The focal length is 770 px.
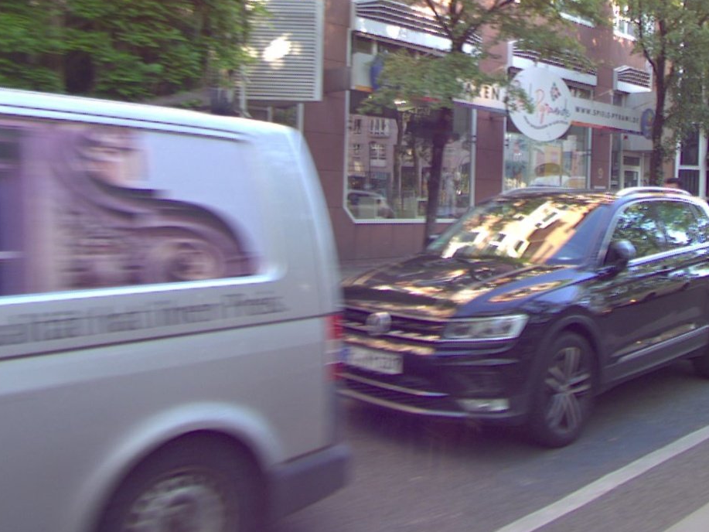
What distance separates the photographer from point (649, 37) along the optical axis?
1516 cm

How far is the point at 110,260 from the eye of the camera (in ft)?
8.92

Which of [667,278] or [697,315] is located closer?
[667,278]

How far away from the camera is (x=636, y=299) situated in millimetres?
5283

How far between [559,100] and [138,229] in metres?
15.4

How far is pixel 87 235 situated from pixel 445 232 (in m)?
4.11

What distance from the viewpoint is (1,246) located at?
8.06 feet

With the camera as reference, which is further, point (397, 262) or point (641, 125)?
point (641, 125)

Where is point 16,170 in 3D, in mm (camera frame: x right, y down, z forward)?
(-1080, -297, 2511)

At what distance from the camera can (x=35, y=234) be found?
255 centimetres

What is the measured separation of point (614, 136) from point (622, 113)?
2783 millimetres

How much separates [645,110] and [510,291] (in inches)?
659

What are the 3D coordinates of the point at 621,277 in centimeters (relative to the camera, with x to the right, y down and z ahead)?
(190, 8, 537)

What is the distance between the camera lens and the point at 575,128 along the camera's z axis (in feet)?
68.9

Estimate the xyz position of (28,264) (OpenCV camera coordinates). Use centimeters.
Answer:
(-103, -1, 251)

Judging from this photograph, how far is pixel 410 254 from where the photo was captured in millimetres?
5836

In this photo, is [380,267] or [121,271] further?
[380,267]

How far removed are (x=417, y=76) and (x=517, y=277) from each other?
7201mm

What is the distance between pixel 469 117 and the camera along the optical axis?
1738 cm

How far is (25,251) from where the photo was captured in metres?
2.53

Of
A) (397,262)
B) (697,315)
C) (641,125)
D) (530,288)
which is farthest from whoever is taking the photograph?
(641,125)

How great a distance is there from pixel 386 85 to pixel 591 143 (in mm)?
10929

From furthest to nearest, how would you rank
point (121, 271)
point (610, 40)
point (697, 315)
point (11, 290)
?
point (610, 40), point (697, 315), point (121, 271), point (11, 290)
